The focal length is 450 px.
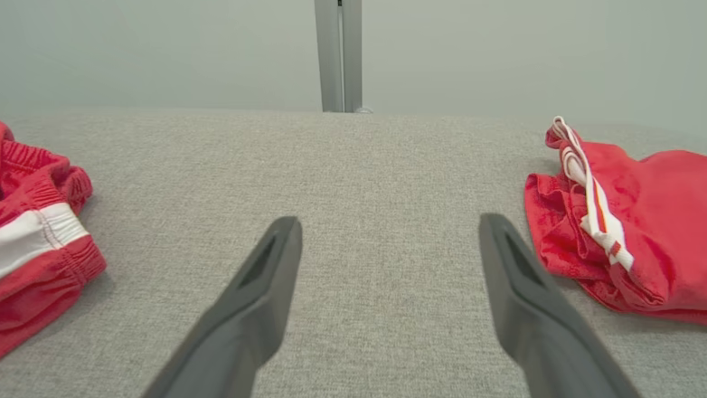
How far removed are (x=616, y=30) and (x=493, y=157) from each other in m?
0.486

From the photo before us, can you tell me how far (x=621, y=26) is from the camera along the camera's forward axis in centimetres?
67.5

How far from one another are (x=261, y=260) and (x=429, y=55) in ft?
2.297

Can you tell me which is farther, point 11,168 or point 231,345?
point 11,168

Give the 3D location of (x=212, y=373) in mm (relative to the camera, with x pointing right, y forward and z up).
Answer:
(-21, 69, -27)

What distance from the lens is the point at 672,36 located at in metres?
0.674

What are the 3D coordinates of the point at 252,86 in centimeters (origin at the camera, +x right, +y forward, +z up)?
(-17.6, 78.1, 19.6)

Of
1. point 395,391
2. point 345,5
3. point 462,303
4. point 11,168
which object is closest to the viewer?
point 395,391

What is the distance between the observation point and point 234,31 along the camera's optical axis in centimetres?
73.0

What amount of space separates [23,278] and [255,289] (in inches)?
7.39

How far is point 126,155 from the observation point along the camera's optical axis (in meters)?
0.375

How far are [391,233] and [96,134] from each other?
30.2 cm

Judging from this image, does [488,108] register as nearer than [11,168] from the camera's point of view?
No

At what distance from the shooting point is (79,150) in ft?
1.262

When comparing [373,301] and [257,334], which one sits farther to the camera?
[373,301]

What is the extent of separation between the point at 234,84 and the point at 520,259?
0.763 meters

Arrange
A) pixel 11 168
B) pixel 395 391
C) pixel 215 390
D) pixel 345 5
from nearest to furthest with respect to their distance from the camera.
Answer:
pixel 215 390, pixel 395 391, pixel 11 168, pixel 345 5

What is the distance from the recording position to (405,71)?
2.465 feet

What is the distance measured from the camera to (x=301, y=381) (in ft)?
0.676

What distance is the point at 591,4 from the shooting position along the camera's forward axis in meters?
0.662

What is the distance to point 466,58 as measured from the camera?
0.728m

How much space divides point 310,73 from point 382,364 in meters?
0.627

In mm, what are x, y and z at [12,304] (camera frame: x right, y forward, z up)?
(-164, 217, -51)
